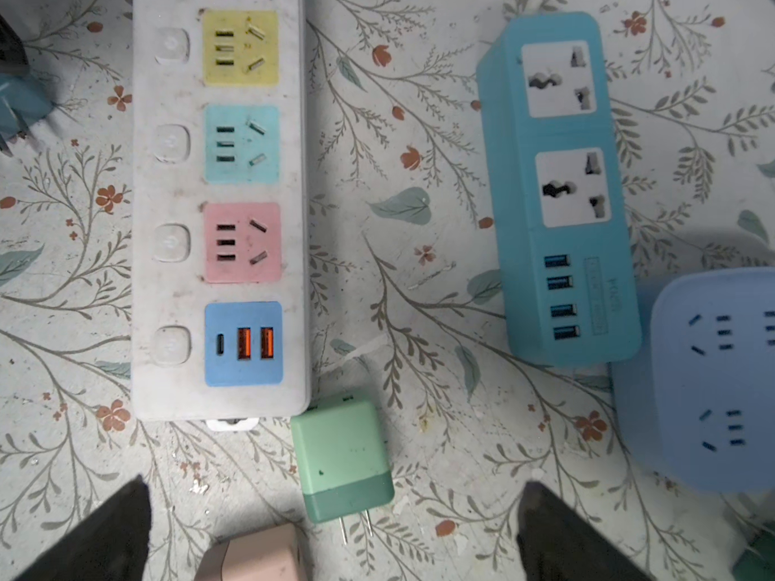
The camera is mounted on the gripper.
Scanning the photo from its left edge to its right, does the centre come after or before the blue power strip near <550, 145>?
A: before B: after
A
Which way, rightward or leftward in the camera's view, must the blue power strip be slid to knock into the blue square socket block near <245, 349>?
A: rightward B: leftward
B
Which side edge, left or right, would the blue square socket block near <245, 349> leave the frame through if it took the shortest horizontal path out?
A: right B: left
B
